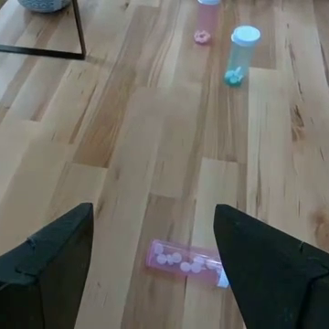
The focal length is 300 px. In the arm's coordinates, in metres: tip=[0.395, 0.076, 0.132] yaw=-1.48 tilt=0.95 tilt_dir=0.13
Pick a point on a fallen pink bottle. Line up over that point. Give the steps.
Fallen pink bottle: at (186, 262)
Going straight down, the gripper lands at: (156, 297)
Error right in the image ~ 0.024 m
Error up in the image ~ 0.025 m
Image right, in the arm's axes = (cos(yaw), sin(yaw)) = (cos(-1.48), sin(-1.48)) = (0.091, -0.996)
Image up, in the arm's axes = (-sin(yaw), cos(yaw)) = (0.996, 0.091)
Move = error right * image right + error up * image up = 0.024 * (0.091, -0.996) + 0.025 * (0.996, 0.091) = (0.027, -0.022) m
Target = tip + move = (0.395, 0.076) + (0.027, -0.022) = (0.422, 0.054) m
Length of the move = sqrt(0.027**2 + (-0.022)**2) = 0.035 m
Lined up before the move (within 0.02 m)? 0.035 >= 0.02, so no
